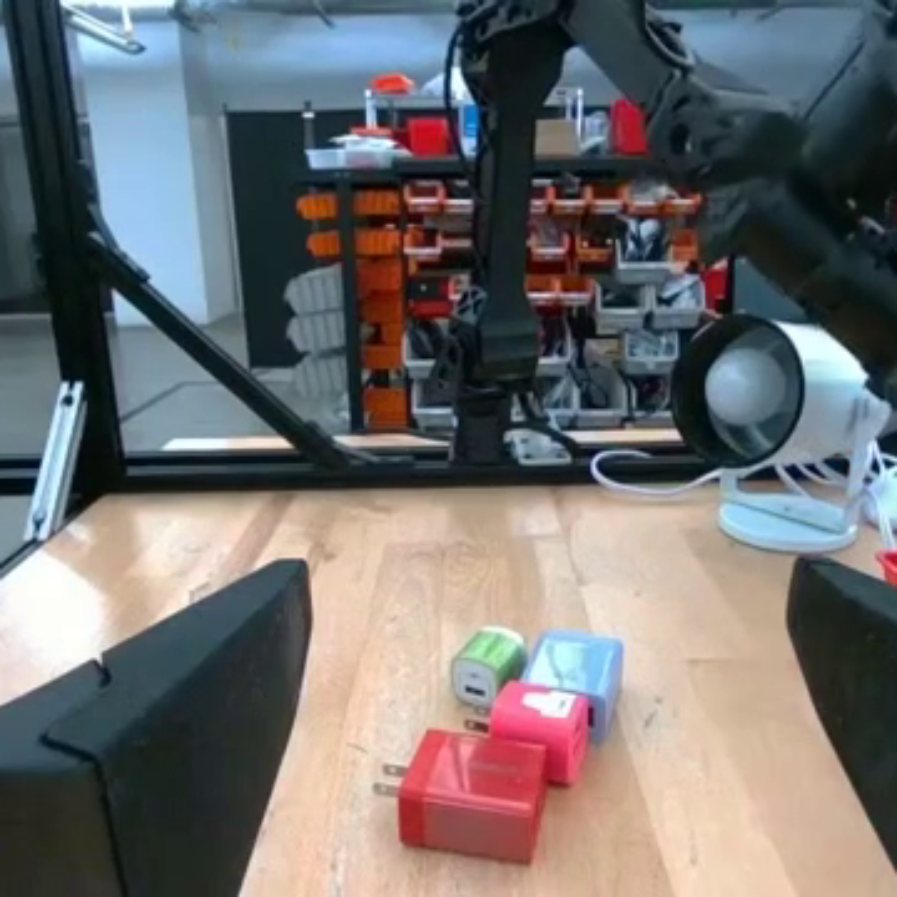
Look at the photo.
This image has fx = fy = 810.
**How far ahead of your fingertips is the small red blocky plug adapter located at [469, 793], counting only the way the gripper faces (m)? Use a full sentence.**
To be level with the small red blocky plug adapter located at [469, 793], the gripper must still advance 0.151 meters.

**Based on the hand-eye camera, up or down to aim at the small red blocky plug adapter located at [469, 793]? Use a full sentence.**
In the wrist camera frame, the gripper points at the small red blocky plug adapter located at [469, 793] by going down.

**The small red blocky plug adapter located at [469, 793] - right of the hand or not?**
no

